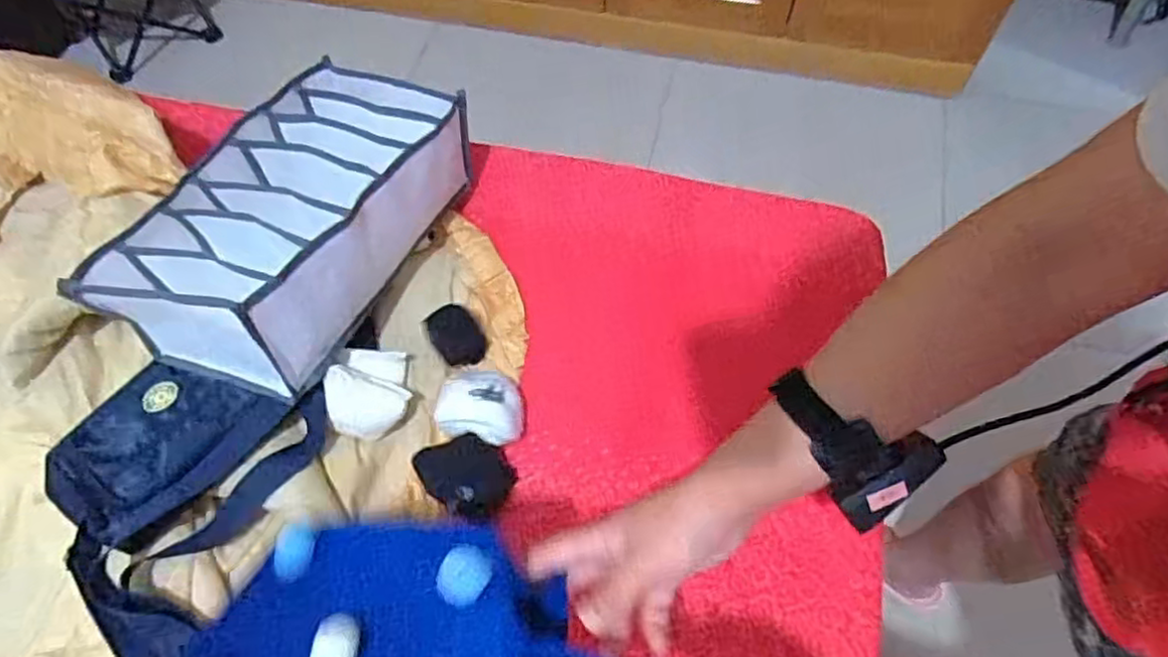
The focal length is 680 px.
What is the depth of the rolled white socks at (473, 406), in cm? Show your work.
Edges: (433, 414), (525, 414)
Physical span ≈ 9.1 cm
Span in the image = 525 - 433 = 92 px
Depth = focal length × physical span / span in the image = 680 × 9.1 / 92 = 67.3 cm
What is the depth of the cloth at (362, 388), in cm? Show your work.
Edges: (367, 349), (367, 440)
Physical span ≈ 8.8 cm
Span in the image = 440 - 349 = 91 px
Depth = focal length × physical span / span in the image = 680 × 8.8 / 91 = 65.8 cm
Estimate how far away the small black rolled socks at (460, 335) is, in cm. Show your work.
Edges: (439, 307), (477, 364)
Physical span ≈ 7.1 cm
Span in the image = √((477 - 439)² + (364 - 307)²) = 69 px
Depth = focal length × physical span / span in the image = 680 × 7.1 / 69 = 70.0 cm
